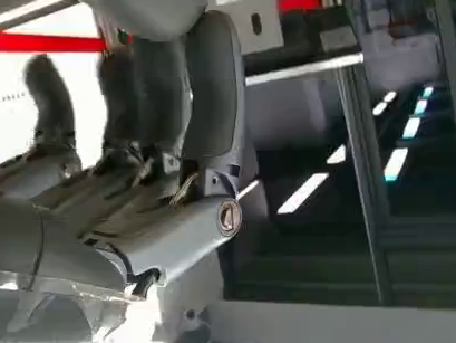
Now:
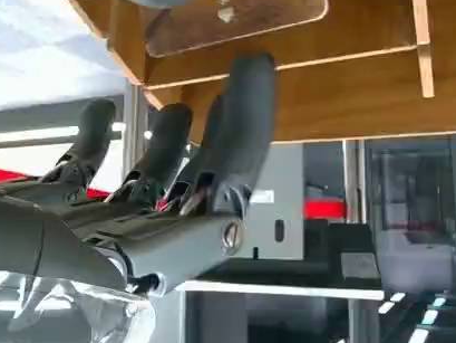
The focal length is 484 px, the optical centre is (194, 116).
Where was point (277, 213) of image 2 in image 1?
[252, 10]
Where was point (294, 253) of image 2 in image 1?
[274, 41]
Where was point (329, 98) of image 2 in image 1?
out of view
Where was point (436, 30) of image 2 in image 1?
out of view
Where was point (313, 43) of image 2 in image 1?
out of view
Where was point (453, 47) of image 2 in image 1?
out of view
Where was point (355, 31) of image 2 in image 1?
out of view
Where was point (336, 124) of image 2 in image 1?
out of view
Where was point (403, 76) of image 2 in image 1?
out of view
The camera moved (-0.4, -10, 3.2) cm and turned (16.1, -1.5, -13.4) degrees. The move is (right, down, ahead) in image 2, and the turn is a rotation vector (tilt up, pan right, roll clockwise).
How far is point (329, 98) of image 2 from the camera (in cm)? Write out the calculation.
Same point in image 1: out of view, so can't triangulate
Estimated depth ≈ 17.8 cm
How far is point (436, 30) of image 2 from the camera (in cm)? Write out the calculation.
Same point in image 1: out of view, so can't triangulate
Estimated depth ≈ 16.7 cm
